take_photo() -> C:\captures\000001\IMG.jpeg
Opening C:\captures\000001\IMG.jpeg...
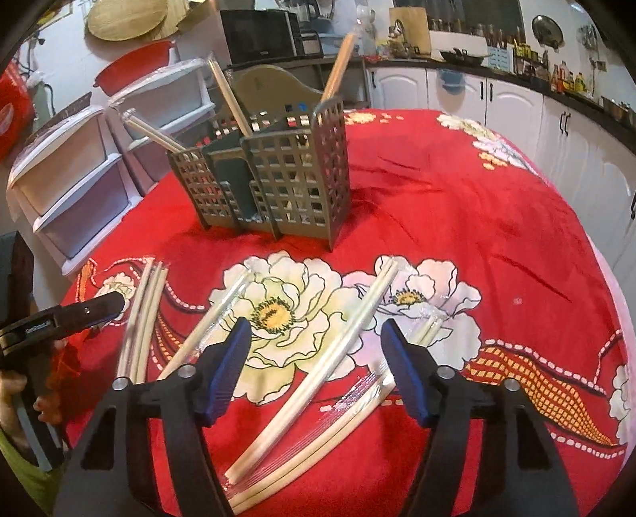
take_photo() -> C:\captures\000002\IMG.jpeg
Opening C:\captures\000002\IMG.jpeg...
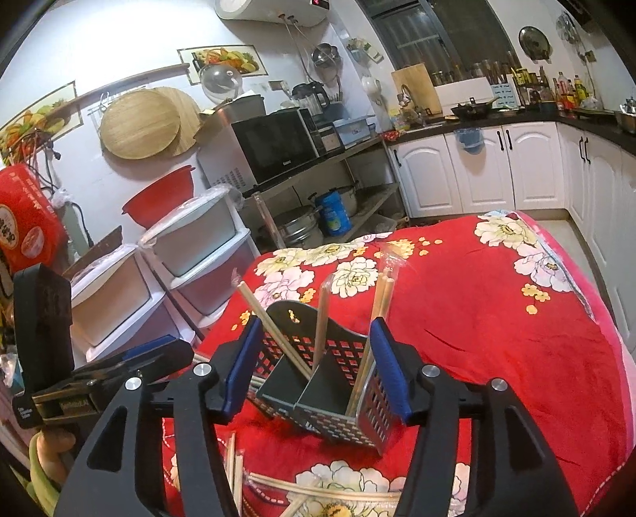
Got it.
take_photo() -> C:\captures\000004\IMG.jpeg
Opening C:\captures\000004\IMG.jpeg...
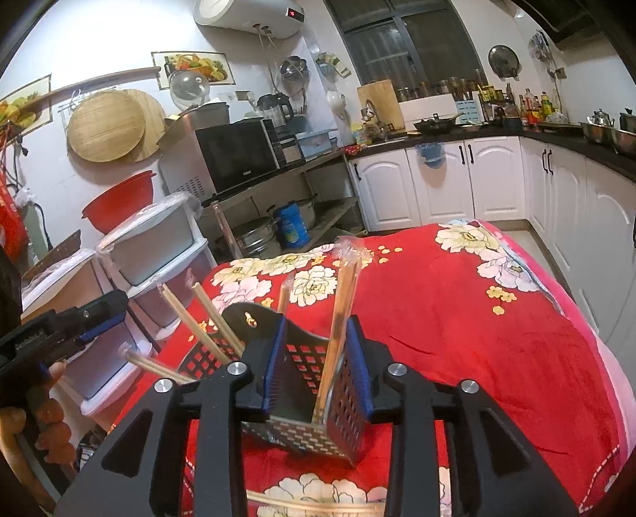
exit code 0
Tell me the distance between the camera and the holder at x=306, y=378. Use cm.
22.7
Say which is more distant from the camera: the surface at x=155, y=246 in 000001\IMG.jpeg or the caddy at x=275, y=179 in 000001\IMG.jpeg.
surface at x=155, y=246 in 000001\IMG.jpeg
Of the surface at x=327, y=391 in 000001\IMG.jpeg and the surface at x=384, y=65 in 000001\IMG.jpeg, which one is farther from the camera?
surface at x=384, y=65 in 000001\IMG.jpeg
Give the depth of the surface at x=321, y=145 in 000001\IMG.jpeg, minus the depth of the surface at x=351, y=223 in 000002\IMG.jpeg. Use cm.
-106.1
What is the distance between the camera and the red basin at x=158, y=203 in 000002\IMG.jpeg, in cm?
62.2
